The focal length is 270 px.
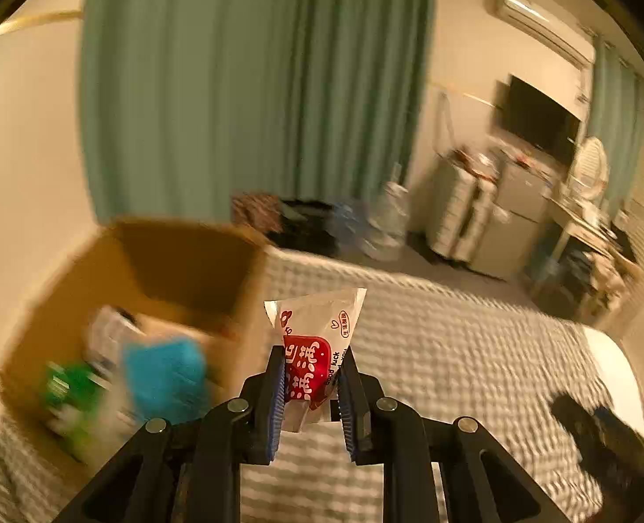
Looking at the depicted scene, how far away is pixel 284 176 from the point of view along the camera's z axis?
1.96 meters

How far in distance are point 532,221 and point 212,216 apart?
74.93 inches

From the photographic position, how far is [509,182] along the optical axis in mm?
1300

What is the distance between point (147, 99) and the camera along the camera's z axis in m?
0.54

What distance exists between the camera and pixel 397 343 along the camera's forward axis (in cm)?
36.9

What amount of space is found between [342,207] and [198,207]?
2.987 feet

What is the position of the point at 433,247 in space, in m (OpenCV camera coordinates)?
(0.743, -0.100, 1.702)

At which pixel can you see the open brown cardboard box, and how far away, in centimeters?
[153, 292], 34.3 centimeters

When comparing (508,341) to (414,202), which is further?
(414,202)

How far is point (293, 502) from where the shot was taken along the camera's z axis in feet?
0.60

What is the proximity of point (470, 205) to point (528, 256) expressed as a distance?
649 millimetres

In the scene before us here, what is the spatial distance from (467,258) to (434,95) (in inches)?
44.81

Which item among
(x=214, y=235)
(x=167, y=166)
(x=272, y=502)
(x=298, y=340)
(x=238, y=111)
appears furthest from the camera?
(x=238, y=111)

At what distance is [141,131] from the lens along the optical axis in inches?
22.59

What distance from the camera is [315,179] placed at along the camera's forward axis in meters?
2.00

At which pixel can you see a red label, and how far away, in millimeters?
[309,365], 104 millimeters

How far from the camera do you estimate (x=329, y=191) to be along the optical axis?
2.04 metres

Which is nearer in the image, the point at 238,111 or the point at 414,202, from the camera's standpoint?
the point at 238,111

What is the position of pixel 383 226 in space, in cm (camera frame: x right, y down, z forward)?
(35.5, -20.5, 152.6)
